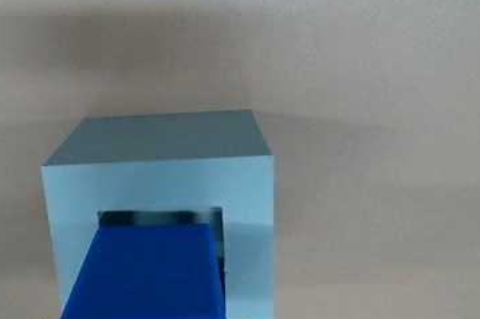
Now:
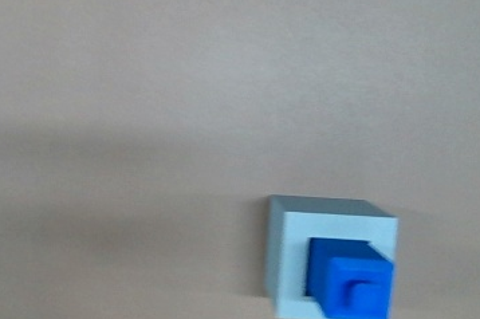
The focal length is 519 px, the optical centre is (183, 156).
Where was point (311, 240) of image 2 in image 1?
[101, 219]
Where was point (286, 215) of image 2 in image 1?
[45, 172]
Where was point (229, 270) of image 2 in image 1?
[33, 245]
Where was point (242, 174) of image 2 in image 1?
[23, 82]
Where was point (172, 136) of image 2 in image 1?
out of view
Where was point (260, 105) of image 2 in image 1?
out of view
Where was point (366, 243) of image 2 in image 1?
[210, 214]
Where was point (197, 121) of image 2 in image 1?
out of view
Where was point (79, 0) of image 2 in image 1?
out of view
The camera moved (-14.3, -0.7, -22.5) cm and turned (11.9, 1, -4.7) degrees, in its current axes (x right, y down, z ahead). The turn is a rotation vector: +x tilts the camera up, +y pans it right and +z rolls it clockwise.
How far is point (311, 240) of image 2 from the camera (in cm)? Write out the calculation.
Same point in image 1: (101, 219)
Lens distortion: small
Corrected for the turn = (101, 219) rotated by (-11.9, -1, 4.7) degrees = (78, 325)
Shift in x = 78 - 311 = -233 px
Pixels from centre = 78 - 183 = -105 px
Depth = (focal length * move right - pixels from centre * move ahead) / shift = (519 * (-14.3) - (-105) * (-22.5)) / (-233) = (-7421.7 - 2362.5) / (-233) = -9784.2 / (-233) = 42.0 cm
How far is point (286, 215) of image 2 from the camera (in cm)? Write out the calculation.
Same point in image 1: (45, 172)
Lens distortion: small
Corrected for the turn = (45, 172) rotated by (-11.9, -1, 4.7) degrees = (26, 270)
Shift in x = 26 - 286 = -260 px
Pixels from centre = 26 - 183 = -157 px
Depth = (focal length * move right - pixels from centre * move ahead) / shift = (519 * (-14.3) - (-157) * (-22.5)) / (-260) = (-7421.7 - 3532.5) / (-260) = -10954.2 / (-260) = 42.1 cm
